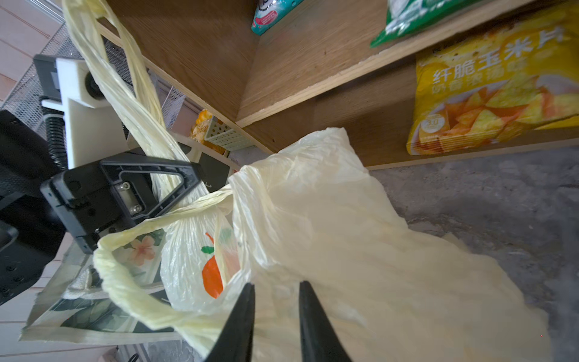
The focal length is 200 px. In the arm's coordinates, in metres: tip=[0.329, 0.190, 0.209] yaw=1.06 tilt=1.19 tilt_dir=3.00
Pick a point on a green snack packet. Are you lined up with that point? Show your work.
Green snack packet: at (411, 14)
Where the gripper would land if lowered vertically: (304, 296)
Error right in the picture ≈ 0.095 m
Error up in the picture ≈ 0.107 m
Picture right, in the arm's axes = (cos(yaw), sin(yaw)) = (cos(1.06), sin(1.06)) = (0.489, 0.872)
Picture up, in the arm's axes = (-sin(yaw), cos(yaw)) = (-0.872, 0.489)
Move = error right * picture right + error up * picture up = 0.095 * (0.489, 0.872) + 0.107 * (-0.872, 0.489) = (-0.047, 0.135) m
Target = tip + move = (0.329, 0.190) + (-0.047, 0.135) = (0.282, 0.325) m
Distance to move = sqrt((-0.047)^2 + 0.135^2) = 0.143 m
Lined up (within 0.02 m)? 0.143 >= 0.02, so no
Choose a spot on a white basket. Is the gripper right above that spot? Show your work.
White basket: at (222, 134)
Where the gripper would land if lowered vertically: (304, 296)
Error right in the picture ≈ -0.263 m
Error up in the picture ≈ 0.345 m
Picture right, in the arm's axes = (cos(yaw), sin(yaw)) = (cos(1.06), sin(1.06)) = (0.489, 0.872)
Picture up, in the arm's axes = (-sin(yaw), cos(yaw)) = (-0.872, 0.489)
Move = error right * picture right + error up * picture up = -0.263 * (0.489, 0.872) + 0.345 * (-0.872, 0.489) = (-0.429, -0.061) m
Target = tip + move = (0.329, 0.190) + (-0.429, -0.061) = (-0.100, 0.129) m
Distance to move = sqrt((-0.429)^2 + (-0.061)^2) = 0.433 m
Lined up (within 0.02 m)? 0.433 >= 0.02, so no
